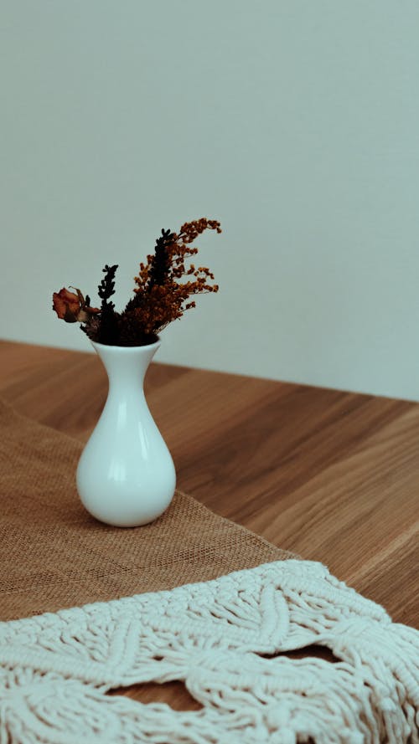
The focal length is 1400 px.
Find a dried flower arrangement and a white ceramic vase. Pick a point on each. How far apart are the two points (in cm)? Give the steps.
Dried flower arrangement: at (148, 293), depth ≈ 107.6 cm
White ceramic vase: at (126, 447), depth ≈ 109.8 cm
Gap in the image plane ≈ 12.1 cm
Depth gap = 109.8 - 107.6 = 2.2 cm
Straight-line distance = √(gap in the image plane² + depth gap²) = √(12.1² + 2.2²) = 12.3 cm
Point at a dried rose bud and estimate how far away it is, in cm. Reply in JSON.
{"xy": [72, 306], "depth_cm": 105.9}
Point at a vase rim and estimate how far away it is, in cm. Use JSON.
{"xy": [126, 348], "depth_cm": 107.8}
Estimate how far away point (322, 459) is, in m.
1.306
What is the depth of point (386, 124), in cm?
140.3
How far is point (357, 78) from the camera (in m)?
1.401
